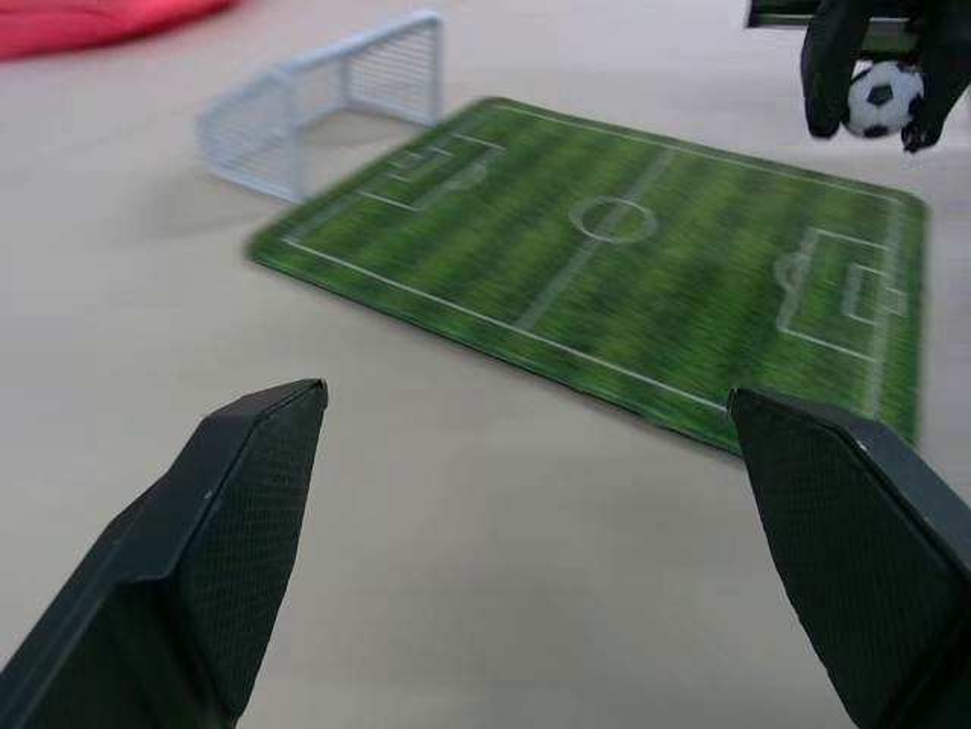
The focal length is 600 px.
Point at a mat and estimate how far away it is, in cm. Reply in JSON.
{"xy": [607, 258], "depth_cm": 22.6}
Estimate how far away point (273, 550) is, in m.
0.077
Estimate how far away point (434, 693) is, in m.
0.110
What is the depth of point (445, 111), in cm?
33.7
